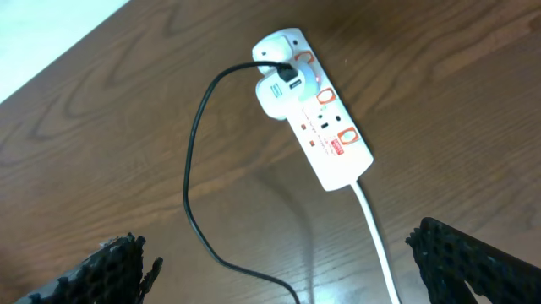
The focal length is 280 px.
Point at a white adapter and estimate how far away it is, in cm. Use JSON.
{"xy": [299, 98], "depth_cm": 29.8}
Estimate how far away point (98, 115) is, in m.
0.46
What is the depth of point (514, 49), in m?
0.29
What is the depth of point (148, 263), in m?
0.41
